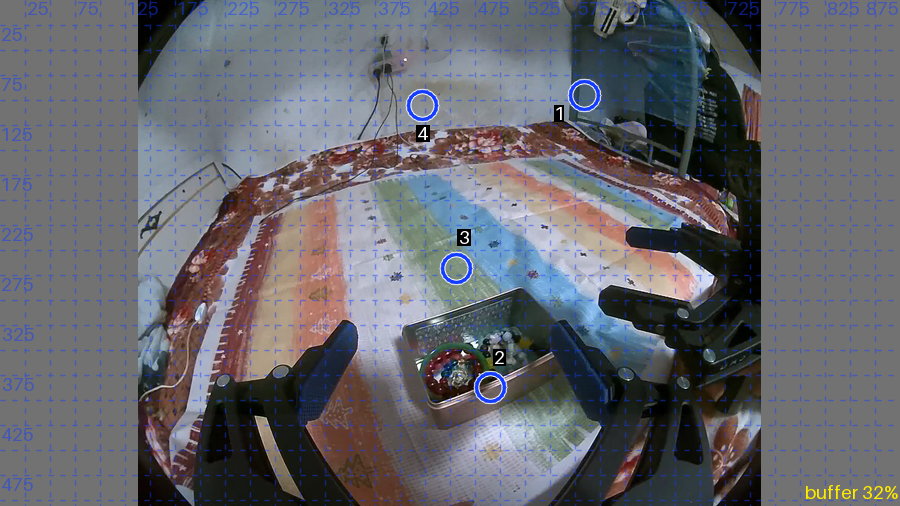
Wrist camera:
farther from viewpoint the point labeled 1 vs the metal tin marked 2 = the point labeled 1
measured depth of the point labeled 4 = 1.018 m
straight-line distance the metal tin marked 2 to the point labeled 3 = 0.246 m
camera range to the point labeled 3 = 0.400 m
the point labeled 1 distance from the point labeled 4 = 1.162 m
